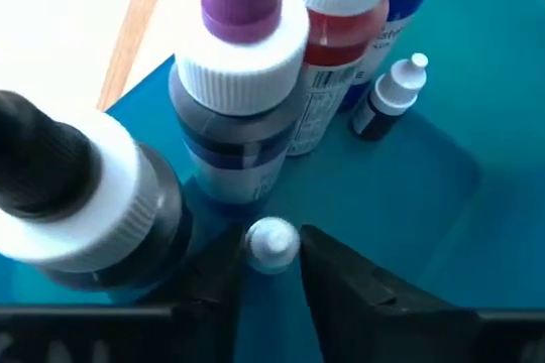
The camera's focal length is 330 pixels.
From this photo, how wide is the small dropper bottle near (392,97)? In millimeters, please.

Approx. 16 mm

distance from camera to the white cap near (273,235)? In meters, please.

Approx. 0.098 m

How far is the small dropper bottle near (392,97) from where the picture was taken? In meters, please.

Approx. 0.124 m

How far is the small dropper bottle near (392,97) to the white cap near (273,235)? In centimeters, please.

Approx. 7.2 cm

